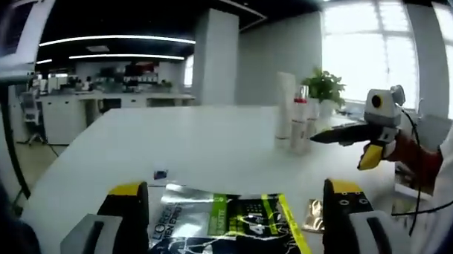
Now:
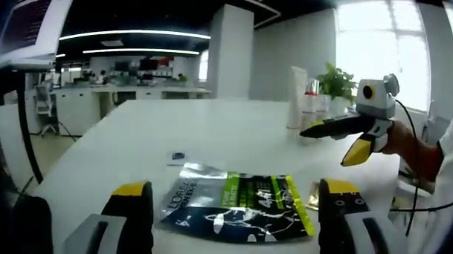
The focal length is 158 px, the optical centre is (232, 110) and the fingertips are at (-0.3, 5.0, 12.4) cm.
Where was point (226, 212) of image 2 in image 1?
[215, 242]
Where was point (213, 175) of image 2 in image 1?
[198, 198]
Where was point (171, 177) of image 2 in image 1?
[153, 201]
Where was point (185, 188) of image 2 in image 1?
[168, 214]
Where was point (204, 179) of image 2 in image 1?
[189, 203]
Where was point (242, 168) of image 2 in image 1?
[230, 187]
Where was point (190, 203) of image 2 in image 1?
[174, 233]
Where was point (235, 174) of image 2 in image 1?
[222, 197]
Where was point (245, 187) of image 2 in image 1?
[233, 212]
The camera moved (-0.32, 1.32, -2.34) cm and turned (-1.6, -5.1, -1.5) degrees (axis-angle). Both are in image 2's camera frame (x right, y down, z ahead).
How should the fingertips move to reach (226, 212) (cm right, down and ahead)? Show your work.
Same point in image 1: (215, 242)
Lens distortion: too large to triangulate
Depth by eye ~ 12.5 cm
Right of the camera ~ -0.6 cm
Down from the camera ~ 9.5 cm
Offset = (right, down, depth) - fingertips = (-0.6, 9.5, 12.5) - (-0.3, 5.0, 12.4) = (-0.3, 4.5, 0.1) cm
Between the fingers? no
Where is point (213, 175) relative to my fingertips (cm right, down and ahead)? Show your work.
Same point in image 1: (198, 198)
Lens distortion: too large to triangulate
Depth by eye ~ 18.5 cm
Right of the camera ~ -2.3 cm
Down from the camera ~ 8.1 cm
Offset = (right, down, depth) - fingertips = (-2.3, 8.1, 18.5) - (-0.3, 5.0, 12.4) = (-2.0, 3.1, 6.1) cm
Between the fingers? no
